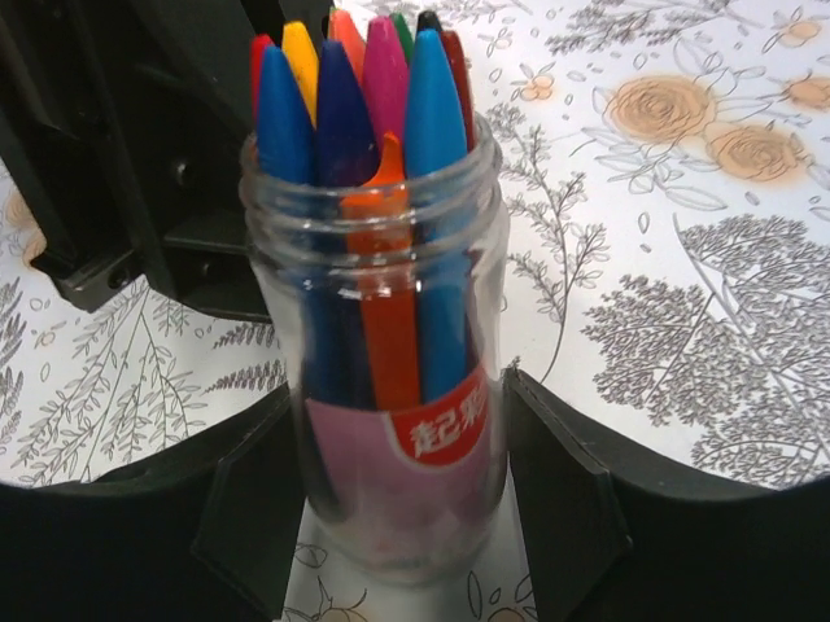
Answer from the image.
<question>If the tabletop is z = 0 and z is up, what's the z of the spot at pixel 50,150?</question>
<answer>about 98 mm</answer>
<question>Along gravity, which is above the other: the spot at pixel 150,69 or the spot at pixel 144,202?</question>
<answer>the spot at pixel 150,69</answer>
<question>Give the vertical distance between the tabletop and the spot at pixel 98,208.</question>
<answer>about 81 mm</answer>
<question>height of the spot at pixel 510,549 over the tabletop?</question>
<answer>about 0 mm</answer>
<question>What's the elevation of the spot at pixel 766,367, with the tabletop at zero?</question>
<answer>about 0 mm</answer>
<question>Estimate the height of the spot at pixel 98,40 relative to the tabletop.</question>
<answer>about 115 mm</answer>
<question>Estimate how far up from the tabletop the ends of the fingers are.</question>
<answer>about 19 mm</answer>
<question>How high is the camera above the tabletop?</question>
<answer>about 155 mm</answer>
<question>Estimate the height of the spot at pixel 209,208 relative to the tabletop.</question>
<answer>about 71 mm</answer>
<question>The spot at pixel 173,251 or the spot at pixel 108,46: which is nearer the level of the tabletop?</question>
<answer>the spot at pixel 173,251</answer>
